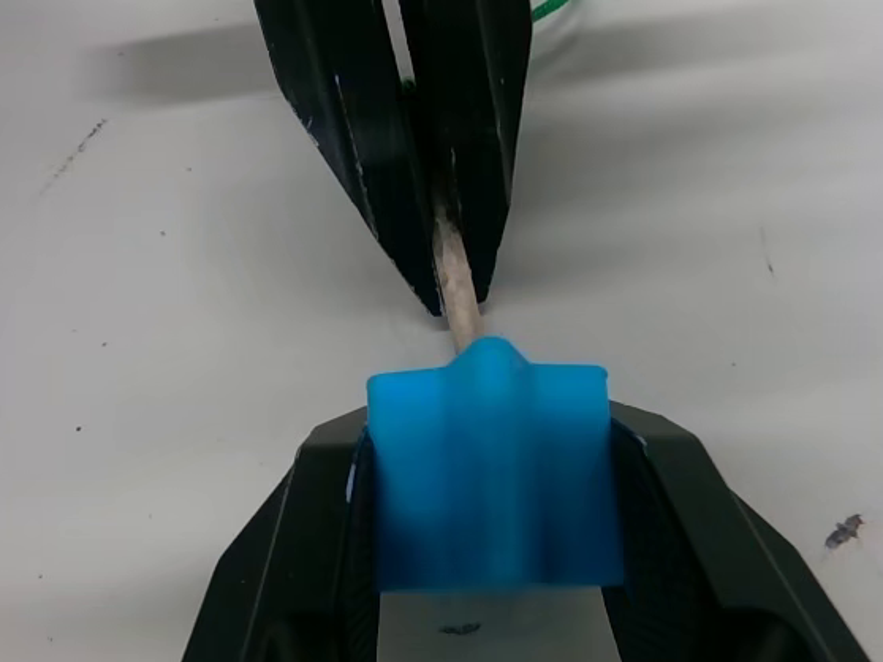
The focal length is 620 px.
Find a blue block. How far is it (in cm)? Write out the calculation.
Position in the image: (492, 477)
Opposite edges: (486, 338), (501, 587)
Apparent span = √((501 - 486)² + (587 - 338)²) = 249 px
True span ≈ 3.0 cm
Depth = focal length × true span / apparent span = 620 × 3.0 / 249 = 7.5 cm
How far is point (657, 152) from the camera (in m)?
0.118
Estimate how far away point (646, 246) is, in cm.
11.1
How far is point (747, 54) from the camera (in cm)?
12.6
